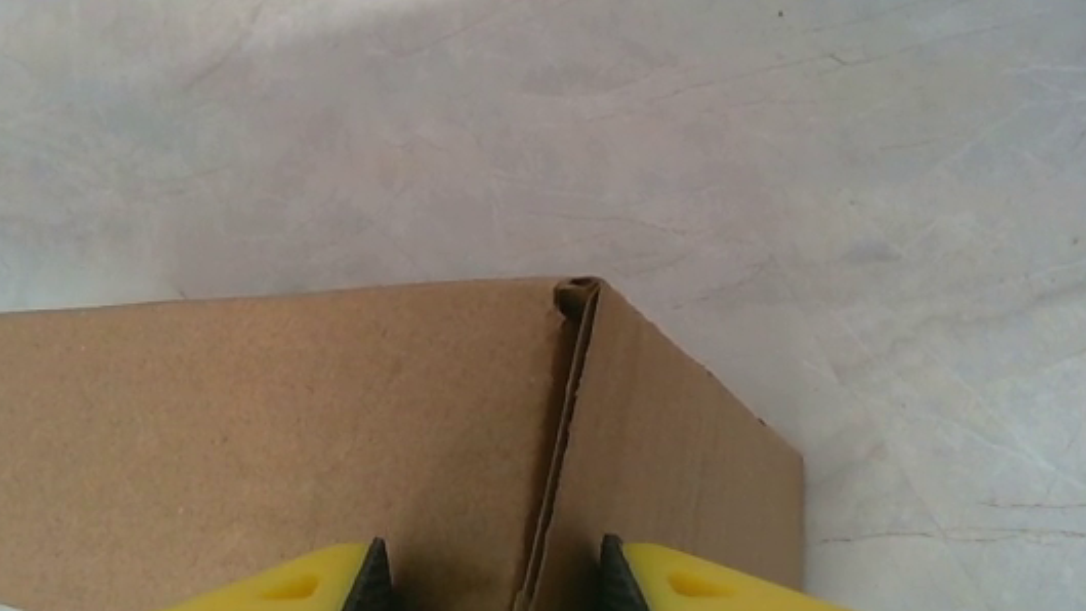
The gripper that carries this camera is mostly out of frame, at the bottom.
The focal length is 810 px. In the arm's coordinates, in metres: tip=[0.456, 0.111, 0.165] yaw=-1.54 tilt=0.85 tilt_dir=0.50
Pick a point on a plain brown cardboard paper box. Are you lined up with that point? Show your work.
Plain brown cardboard paper box: at (93, 466)
Going straight down, the gripper lands at: (495, 587)
Error right in the image ≈ -0.069 m
Error up in the image ≈ 0.016 m
Image right, in the arm's axes = (cos(yaw), sin(yaw)) = (cos(-1.54), sin(-1.54)) = (0.031, -1.000)
Image up, in the arm's axes = (-sin(yaw), cos(yaw)) = (1.000, 0.031)
Move = error right · image right + error up · image up = -0.069 · (0.031, -1.000) + 0.016 · (1.000, 0.031) = (0.014, 0.069) m
New position = tip + move = (0.456, 0.111) + (0.014, 0.069) = (0.470, 0.180) m
Length of the move = √(0.014² + 0.069²) = 0.070 m
Lined up (within 0.02 m)? 0.070 ≥ 0.02, so no
